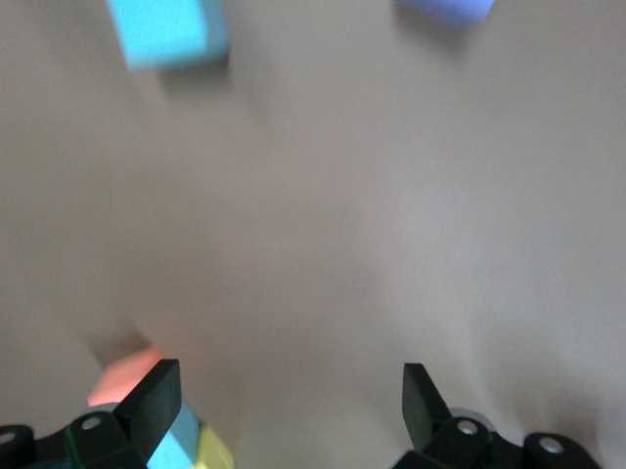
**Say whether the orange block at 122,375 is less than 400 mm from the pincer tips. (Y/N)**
Y

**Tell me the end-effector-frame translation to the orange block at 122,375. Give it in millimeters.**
The gripper should go 202 mm to the left, 109 mm down and 238 mm forward.

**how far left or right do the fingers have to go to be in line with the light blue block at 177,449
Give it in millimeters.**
It's 141 mm to the left.

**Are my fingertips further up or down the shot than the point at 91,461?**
In the shot, the fingertips appear further up.

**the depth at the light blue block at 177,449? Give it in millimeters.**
Somewhere near 408 mm.

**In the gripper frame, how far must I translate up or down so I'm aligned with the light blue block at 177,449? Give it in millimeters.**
The light blue block at 177,449 is 188 mm down.

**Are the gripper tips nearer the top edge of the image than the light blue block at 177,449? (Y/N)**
Y.

